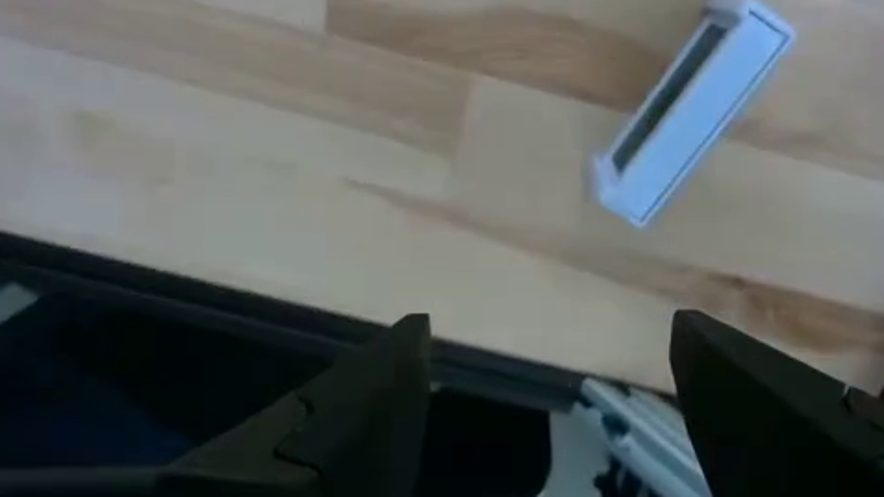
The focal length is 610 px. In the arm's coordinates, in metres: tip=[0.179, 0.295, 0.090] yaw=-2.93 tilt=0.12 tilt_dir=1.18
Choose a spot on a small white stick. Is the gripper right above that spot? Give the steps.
Small white stick: pixel (688, 110)
Spot straight below the gripper: (565, 165)
Offset right in the image: about 0.030 m
Offset up in the image: about 0.027 m
Image right, in the arm's axes = (cos(yaw), sin(yaw)) = (cos(-2.93), sin(-2.93)) = (-0.978, -0.210)
Image up, in the arm's axes = (-sin(yaw), cos(yaw)) = (0.210, -0.978)
Move = offset right * image right + offset up * image up = 0.030 * (-0.978, -0.210) + 0.027 * (0.210, -0.978) = (-0.024, -0.033) m
New position = tip + move = (0.179, 0.295) + (-0.024, -0.033) = (0.155, 0.262) m
Distance to move = sqrt((-0.024)^2 + (-0.033)^2) = 0.041 m
Lined up (within 0.02 m)? 0.041 >= 0.02, so no
